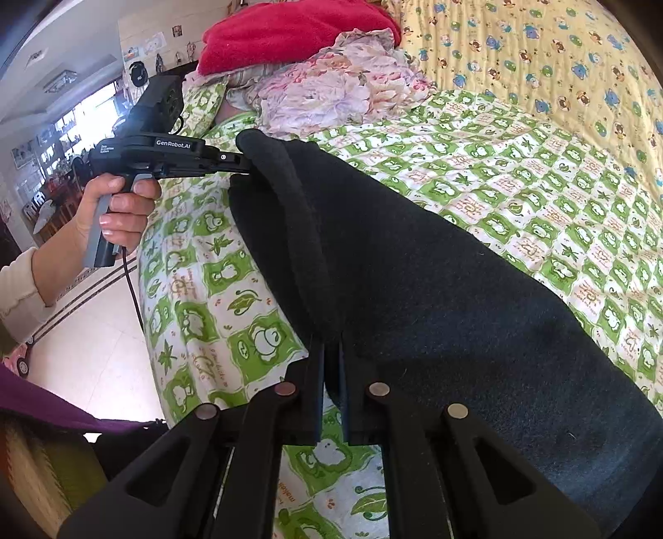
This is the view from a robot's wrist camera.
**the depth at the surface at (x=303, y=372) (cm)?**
It's about 8.7 cm away.

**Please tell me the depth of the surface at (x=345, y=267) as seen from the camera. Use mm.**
168 mm.

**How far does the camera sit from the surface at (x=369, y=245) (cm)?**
Depth: 17.1 cm.

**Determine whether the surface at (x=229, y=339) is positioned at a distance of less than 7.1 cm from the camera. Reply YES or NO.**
NO

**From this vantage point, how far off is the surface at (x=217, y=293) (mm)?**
194 mm.

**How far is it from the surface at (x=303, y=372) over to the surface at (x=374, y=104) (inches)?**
About 21.3 in.

